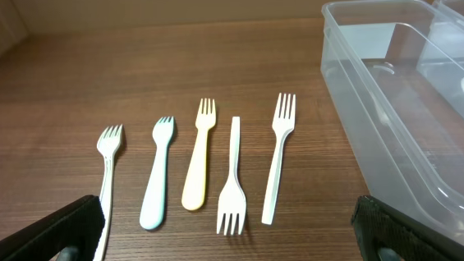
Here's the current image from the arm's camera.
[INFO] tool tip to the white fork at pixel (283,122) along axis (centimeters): 23
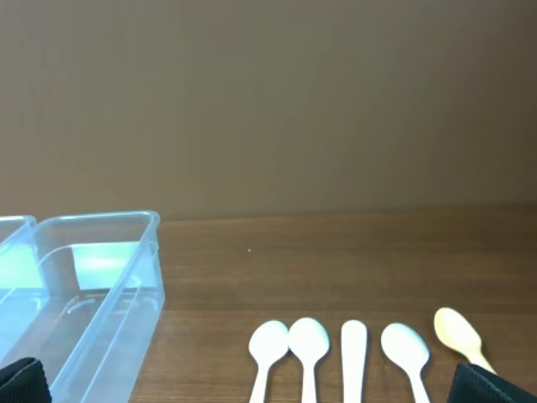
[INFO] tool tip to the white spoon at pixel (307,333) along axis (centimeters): 24
